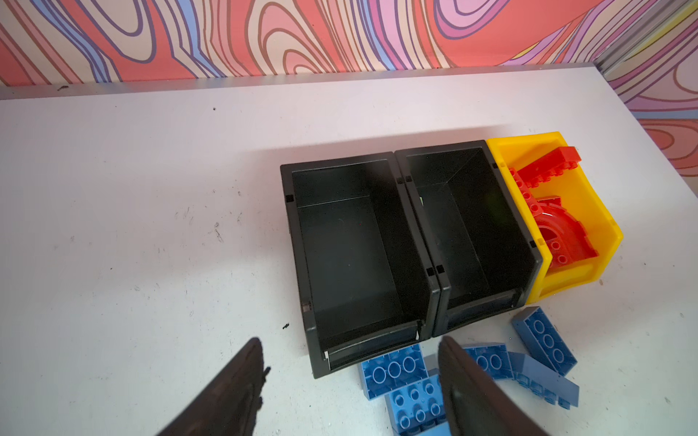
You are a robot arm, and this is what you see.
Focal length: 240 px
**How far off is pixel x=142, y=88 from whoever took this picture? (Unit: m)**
I'd say 0.347 m.

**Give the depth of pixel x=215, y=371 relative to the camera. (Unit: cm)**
Its depth is about 23.3 cm.

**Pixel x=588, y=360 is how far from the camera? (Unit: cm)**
30.0 cm, roughly.

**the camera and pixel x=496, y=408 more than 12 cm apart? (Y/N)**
N

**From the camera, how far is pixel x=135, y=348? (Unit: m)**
Roughly 0.229 m.

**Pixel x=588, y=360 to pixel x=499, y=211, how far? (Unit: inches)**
Around 8.3 in.

